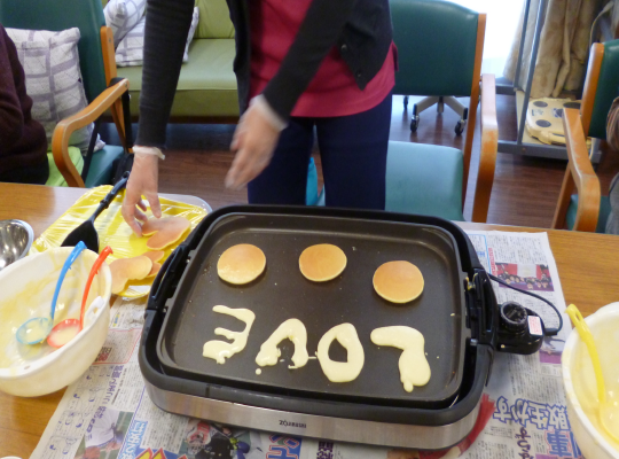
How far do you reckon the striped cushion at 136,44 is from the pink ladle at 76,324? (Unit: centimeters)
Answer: It's about 193.7 cm.
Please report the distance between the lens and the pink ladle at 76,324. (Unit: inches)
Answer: It's roughly 35.6 in from the lens.
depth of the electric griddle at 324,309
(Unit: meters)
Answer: It's about 0.887 m away.
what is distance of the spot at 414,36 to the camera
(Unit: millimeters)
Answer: Estimated at 1512 mm.
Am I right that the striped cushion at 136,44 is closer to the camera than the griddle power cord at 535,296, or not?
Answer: no
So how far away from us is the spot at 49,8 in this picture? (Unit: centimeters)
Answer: The spot at 49,8 sits about 175.7 cm away.
